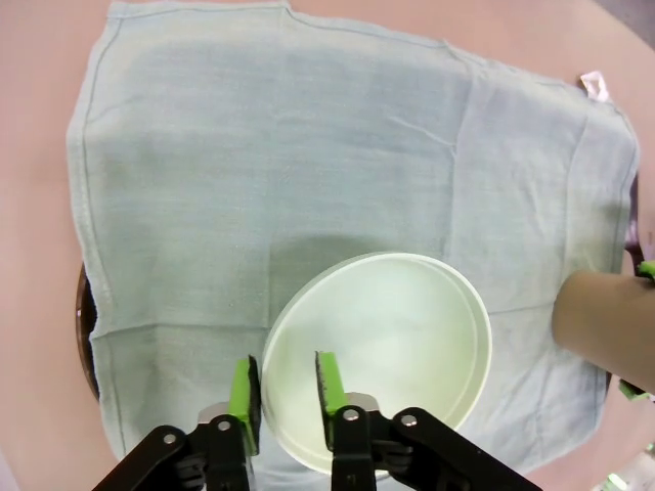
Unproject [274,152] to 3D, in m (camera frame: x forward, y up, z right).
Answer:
(0.185, 0.051, -0.023)

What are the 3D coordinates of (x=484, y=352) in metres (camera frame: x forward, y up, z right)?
(0.178, -0.052, 0.086)

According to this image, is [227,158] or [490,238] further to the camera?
[490,238]

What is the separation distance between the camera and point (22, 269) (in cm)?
16.5

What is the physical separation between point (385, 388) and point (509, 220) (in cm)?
13.5

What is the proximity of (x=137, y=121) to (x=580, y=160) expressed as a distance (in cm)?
29.7

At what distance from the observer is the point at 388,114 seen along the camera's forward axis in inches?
7.55

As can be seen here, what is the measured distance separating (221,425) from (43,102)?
0.195 m

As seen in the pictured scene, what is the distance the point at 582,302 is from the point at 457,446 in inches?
8.31

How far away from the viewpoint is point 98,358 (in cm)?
15.3

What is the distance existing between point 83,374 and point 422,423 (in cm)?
19.1

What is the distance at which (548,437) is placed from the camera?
257mm

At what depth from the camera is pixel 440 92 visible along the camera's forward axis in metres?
0.193

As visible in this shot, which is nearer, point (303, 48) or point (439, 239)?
point (303, 48)

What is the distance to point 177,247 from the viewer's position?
7.09 inches

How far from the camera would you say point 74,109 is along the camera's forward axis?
0.162 metres

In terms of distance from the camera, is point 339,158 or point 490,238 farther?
point 490,238

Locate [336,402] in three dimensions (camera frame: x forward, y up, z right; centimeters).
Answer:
(11.2, -4.8, 0.5)

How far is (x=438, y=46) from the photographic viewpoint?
0.655 ft

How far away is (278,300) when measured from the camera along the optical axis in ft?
0.646

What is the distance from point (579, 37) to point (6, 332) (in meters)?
0.499
